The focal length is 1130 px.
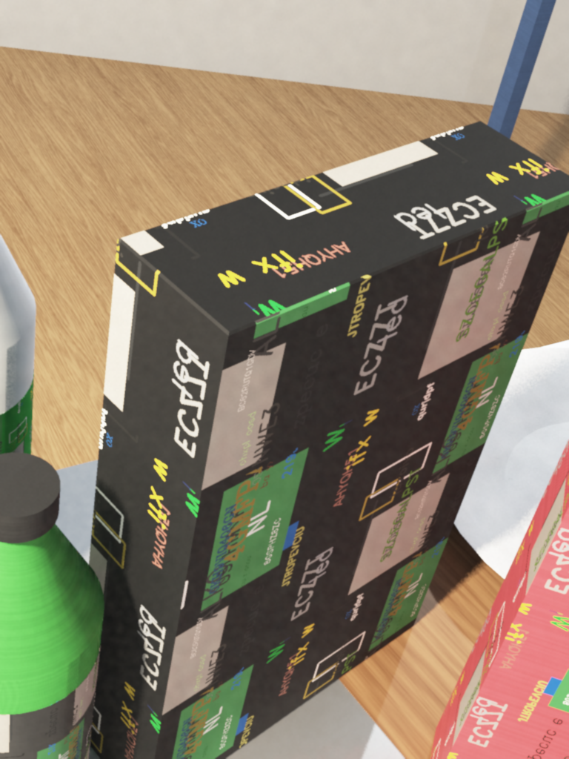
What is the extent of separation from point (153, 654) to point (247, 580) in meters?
0.049

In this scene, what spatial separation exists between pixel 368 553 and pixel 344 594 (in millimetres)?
26

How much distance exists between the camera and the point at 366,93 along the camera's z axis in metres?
2.924

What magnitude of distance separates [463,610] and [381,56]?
2.427m

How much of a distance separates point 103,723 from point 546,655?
0.676 ft

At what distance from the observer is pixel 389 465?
48.0 cm

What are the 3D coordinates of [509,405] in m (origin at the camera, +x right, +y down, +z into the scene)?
(0.155, 0.018, 0.780)

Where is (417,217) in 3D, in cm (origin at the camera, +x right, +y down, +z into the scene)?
(4.8, -5.8, 40.9)

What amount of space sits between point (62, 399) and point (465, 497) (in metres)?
1.270

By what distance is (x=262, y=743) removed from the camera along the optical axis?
1.850 ft

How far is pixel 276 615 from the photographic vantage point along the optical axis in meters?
0.492

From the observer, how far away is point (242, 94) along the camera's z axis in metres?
2.801

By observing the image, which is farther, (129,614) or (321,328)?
(129,614)

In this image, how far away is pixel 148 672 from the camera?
0.467 m

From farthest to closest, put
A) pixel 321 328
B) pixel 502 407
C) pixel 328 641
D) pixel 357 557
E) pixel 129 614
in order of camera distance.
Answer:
pixel 502 407 → pixel 328 641 → pixel 357 557 → pixel 129 614 → pixel 321 328

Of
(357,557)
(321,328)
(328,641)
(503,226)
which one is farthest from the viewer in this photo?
(328,641)

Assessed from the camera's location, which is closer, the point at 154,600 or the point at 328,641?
the point at 154,600

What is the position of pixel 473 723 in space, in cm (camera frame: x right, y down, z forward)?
(8.3, 15.0, 49.4)

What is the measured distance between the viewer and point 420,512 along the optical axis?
0.537 m

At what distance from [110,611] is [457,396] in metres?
0.173

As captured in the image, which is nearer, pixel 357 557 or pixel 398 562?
pixel 357 557

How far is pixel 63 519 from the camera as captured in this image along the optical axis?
651mm

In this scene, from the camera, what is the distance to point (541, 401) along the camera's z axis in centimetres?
79.2
